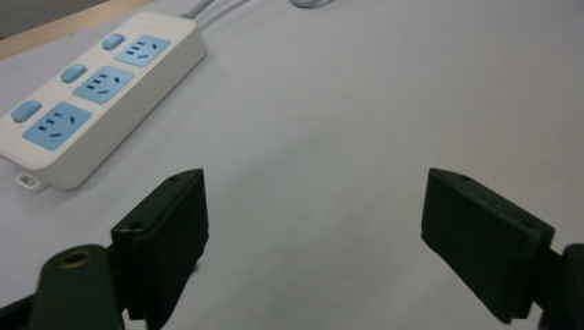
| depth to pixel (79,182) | 0.20 m |
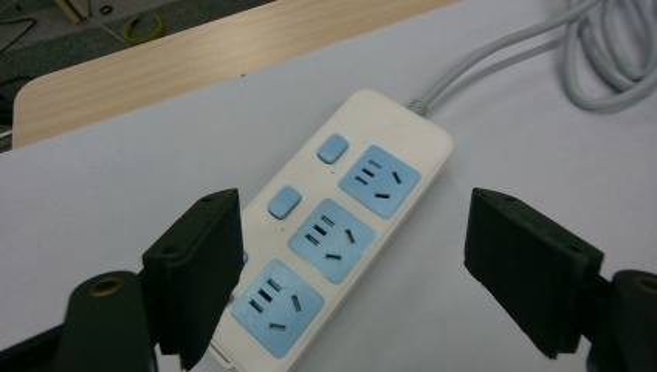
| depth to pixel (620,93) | 0.24 m |
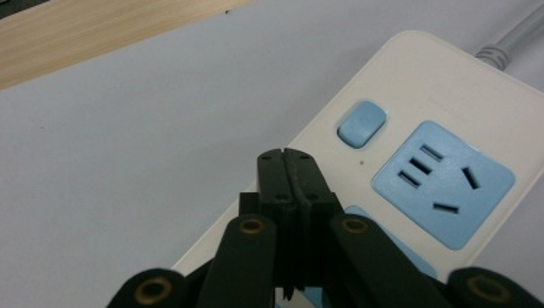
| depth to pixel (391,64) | 0.13 m |
